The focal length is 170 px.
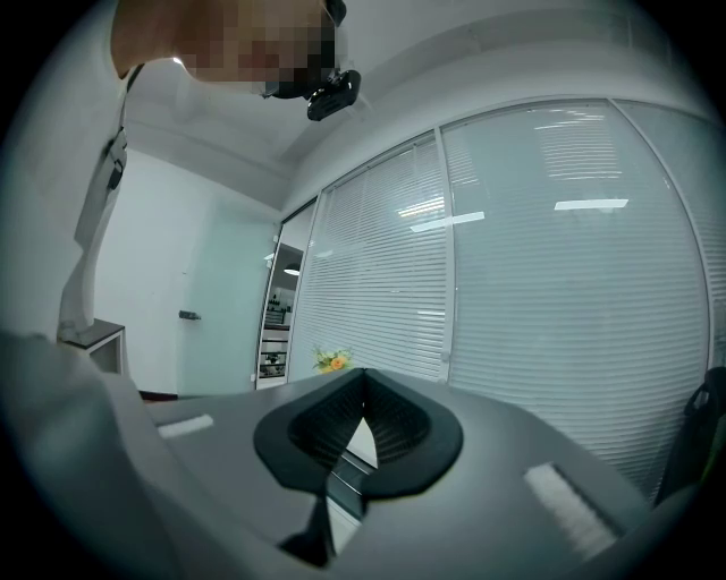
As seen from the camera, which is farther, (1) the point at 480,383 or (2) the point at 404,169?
(2) the point at 404,169

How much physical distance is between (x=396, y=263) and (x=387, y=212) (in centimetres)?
32.1

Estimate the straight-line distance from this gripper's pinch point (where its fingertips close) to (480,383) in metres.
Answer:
0.56

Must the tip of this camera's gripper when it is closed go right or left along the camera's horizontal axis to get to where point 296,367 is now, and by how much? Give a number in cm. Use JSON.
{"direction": "left", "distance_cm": 47.7}

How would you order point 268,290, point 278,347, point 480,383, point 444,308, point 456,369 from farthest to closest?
point 278,347, point 268,290, point 444,308, point 456,369, point 480,383

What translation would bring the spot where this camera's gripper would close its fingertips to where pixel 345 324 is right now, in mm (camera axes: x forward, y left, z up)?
(794, 95, -159)

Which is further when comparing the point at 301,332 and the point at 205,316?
the point at 205,316

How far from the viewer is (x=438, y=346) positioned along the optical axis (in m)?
0.57

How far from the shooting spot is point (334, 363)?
59.2 cm

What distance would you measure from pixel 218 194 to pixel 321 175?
51.06 inches

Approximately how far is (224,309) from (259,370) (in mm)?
835

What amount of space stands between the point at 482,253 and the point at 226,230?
234.1cm

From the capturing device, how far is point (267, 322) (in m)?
2.03

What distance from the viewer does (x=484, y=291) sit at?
0.50 m

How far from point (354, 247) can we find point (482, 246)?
0.68 meters

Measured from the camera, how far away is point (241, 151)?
171.2 centimetres

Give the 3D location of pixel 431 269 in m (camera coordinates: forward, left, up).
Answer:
(0.657, -0.269, 0.064)

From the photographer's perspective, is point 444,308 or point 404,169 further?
point 404,169

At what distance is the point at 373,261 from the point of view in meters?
0.88

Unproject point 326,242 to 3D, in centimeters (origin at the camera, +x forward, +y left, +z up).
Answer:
(121.6, 28.0, 30.9)

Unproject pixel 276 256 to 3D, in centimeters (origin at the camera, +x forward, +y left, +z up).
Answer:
(203.0, 112.5, 36.5)

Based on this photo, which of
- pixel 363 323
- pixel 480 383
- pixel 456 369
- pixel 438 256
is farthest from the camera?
pixel 363 323

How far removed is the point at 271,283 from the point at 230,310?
59.6 cm

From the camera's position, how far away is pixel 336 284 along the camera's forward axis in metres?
1.02

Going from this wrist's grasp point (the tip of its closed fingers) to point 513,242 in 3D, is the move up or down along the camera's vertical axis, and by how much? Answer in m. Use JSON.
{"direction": "up", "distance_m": 0.195}

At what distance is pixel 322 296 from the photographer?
108.8 cm

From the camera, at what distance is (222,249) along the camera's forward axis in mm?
1583
